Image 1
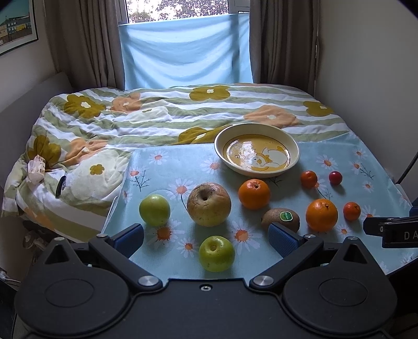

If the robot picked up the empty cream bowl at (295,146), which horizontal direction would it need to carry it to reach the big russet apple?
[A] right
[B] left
B
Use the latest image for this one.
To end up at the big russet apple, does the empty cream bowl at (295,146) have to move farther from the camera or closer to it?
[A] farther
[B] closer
B
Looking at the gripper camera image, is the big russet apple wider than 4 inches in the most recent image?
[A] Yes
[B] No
B
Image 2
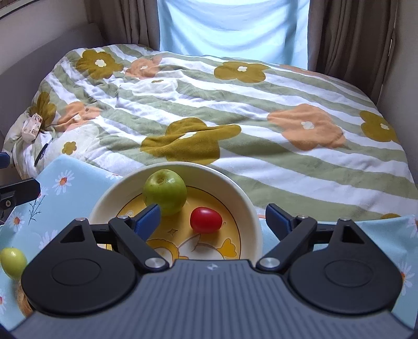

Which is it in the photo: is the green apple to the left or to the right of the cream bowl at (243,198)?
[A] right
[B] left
B
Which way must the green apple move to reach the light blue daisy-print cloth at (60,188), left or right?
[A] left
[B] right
A
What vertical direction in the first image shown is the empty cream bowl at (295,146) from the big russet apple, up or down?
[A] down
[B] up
B
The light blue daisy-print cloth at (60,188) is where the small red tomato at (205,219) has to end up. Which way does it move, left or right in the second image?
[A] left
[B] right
A
